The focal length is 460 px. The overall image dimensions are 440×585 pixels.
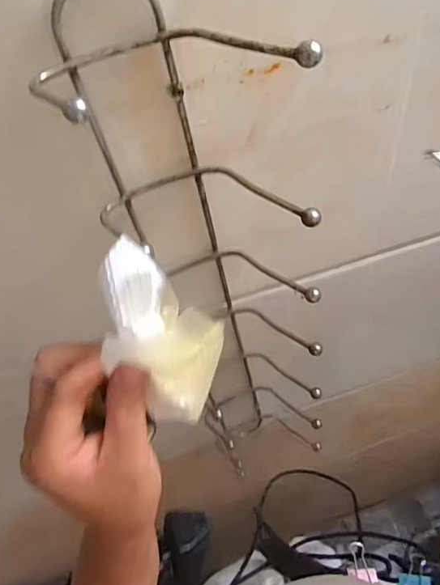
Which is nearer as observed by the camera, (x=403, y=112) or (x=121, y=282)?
(x=121, y=282)

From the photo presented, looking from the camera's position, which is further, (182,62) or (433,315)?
(433,315)

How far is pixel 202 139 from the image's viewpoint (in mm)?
275

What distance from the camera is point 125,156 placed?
0.873ft

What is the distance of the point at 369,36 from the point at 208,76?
0.100 m

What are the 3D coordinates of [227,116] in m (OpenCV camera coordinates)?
(0.004, -0.107, 0.270)

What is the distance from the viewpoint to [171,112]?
25.4cm

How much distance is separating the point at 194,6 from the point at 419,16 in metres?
0.138

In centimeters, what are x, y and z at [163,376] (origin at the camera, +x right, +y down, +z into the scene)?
(-2.8, 4.0, 23.3)

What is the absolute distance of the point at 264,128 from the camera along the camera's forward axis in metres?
0.285

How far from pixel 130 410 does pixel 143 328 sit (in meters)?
0.046

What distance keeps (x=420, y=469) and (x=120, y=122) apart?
1445mm

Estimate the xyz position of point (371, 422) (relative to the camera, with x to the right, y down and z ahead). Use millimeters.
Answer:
(279, 236, 873)

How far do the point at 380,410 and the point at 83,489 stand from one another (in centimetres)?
73.3

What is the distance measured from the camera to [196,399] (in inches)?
9.52

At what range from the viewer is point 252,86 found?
0.259m

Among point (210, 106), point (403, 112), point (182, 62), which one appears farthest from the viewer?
point (403, 112)

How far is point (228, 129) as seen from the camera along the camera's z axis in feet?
0.906

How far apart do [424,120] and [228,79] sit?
0.507 ft

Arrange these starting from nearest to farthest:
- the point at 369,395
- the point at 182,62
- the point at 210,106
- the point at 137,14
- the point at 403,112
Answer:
1. the point at 137,14
2. the point at 182,62
3. the point at 210,106
4. the point at 403,112
5. the point at 369,395

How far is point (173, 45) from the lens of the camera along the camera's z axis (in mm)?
227

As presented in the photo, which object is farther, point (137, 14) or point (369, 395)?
point (369, 395)

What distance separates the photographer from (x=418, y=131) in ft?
1.049
